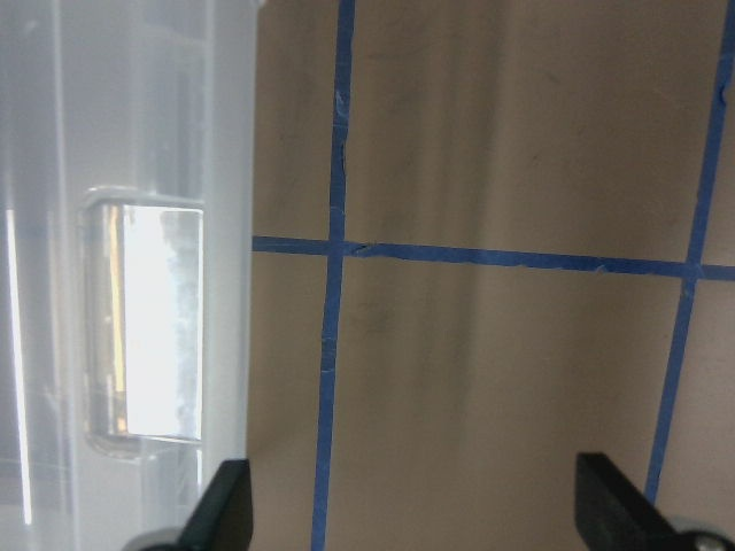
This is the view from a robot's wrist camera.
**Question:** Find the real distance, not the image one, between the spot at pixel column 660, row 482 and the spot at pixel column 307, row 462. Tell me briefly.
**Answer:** Roughly 256 millimetres in a straight line.

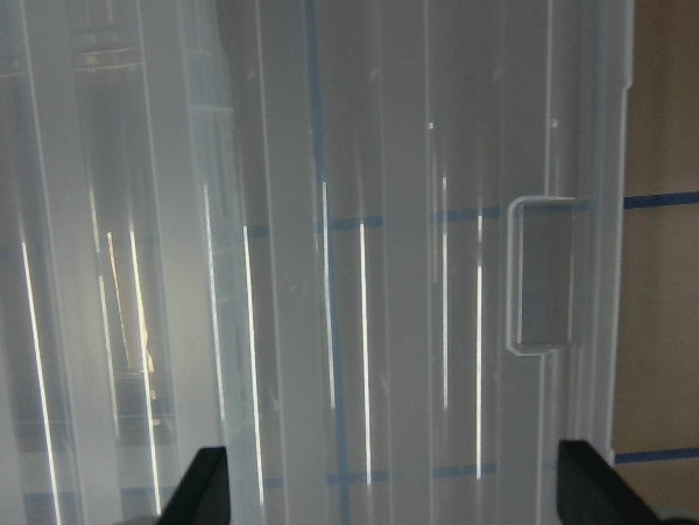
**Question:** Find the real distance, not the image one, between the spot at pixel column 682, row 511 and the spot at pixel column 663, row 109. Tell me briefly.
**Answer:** Roughly 374 millimetres in a straight line.

